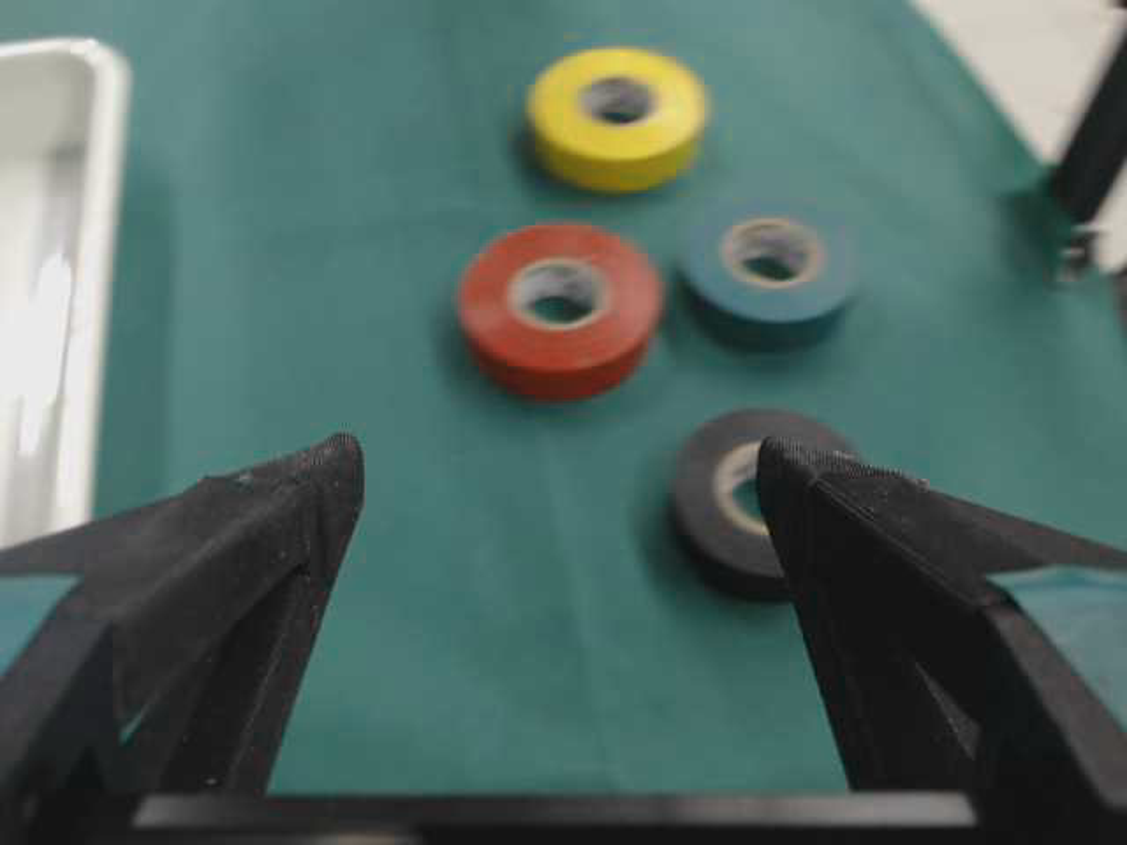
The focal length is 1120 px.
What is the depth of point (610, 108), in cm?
51.4
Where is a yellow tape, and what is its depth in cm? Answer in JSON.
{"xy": [617, 113], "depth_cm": 51.6}
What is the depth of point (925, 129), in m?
0.511
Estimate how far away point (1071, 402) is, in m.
0.419
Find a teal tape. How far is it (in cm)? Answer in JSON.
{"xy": [768, 264], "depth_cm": 45.9}
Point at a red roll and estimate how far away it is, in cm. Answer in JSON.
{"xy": [573, 263], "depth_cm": 43.3}
